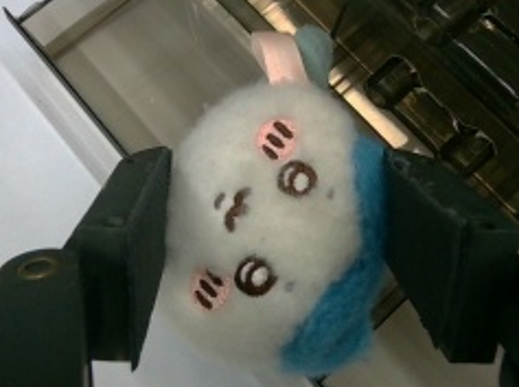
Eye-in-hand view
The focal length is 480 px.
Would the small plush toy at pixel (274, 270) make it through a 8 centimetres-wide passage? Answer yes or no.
yes
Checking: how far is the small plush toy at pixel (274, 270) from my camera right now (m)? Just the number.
0.086
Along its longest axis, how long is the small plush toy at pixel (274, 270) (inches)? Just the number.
2.6
